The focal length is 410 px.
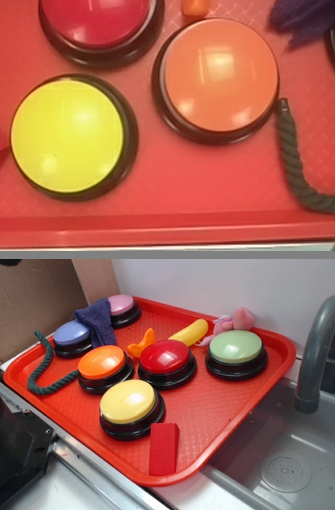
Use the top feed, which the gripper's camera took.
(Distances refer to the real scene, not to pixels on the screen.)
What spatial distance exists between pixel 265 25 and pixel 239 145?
0.089 meters

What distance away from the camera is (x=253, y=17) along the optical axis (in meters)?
0.300

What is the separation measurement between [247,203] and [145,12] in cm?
14.7

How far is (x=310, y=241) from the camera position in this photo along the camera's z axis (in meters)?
0.280

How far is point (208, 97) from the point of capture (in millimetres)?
264

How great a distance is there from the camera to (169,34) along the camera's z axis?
0.973ft

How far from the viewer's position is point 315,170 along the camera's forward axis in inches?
11.41

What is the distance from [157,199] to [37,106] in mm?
102

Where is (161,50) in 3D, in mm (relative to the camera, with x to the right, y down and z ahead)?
(-4, -50, 278)

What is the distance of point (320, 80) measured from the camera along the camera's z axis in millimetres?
296

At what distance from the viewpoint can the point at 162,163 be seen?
11.35 inches

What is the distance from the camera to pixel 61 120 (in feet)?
0.848

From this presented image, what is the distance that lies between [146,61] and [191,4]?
0.050 meters

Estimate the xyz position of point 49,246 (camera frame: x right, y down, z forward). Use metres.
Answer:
(-0.080, 0.081, 0.271)

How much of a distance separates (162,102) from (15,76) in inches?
4.37

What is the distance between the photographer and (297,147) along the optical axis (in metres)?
0.282

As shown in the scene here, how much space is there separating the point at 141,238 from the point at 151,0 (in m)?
0.157

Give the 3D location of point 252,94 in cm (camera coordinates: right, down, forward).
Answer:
(5.5, -2.0, 26.6)
